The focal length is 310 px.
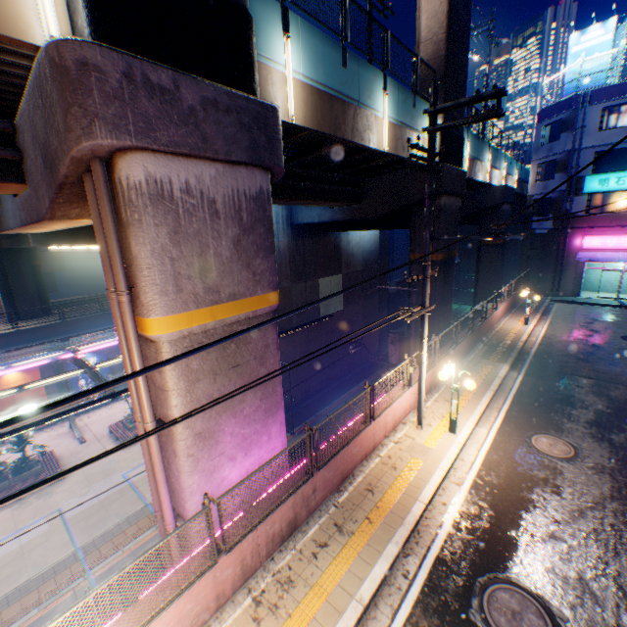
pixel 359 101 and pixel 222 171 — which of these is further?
pixel 359 101

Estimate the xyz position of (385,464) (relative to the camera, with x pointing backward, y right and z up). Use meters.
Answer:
(-8.90, 2.04, -4.30)

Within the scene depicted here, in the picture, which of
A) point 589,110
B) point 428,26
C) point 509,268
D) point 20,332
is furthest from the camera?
point 509,268

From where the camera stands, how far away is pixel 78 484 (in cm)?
1681

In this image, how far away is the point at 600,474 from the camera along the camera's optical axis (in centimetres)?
846

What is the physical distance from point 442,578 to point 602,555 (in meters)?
3.40

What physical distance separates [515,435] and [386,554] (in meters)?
6.36

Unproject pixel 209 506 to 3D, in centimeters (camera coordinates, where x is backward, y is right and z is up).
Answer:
(-509, -169, -313)

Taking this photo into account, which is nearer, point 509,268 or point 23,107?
point 23,107

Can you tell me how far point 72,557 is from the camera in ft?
42.4

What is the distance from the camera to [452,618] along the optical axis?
553 centimetres

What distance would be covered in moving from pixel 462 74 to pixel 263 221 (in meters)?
14.9

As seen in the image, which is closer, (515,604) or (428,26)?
(515,604)

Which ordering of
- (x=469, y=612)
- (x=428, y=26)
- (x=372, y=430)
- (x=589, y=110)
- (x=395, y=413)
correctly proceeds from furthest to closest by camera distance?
(x=589, y=110)
(x=428, y=26)
(x=395, y=413)
(x=372, y=430)
(x=469, y=612)

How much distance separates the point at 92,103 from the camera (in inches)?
180

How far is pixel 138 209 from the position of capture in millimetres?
5293

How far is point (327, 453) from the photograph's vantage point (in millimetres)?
7543

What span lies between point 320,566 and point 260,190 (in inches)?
314

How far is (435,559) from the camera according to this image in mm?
6512

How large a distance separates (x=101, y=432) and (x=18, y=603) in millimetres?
10858

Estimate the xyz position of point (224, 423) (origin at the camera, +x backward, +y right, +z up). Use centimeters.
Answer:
(-721, -204, -253)

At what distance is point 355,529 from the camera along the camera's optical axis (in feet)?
23.0

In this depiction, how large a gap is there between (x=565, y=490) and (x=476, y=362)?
753 cm
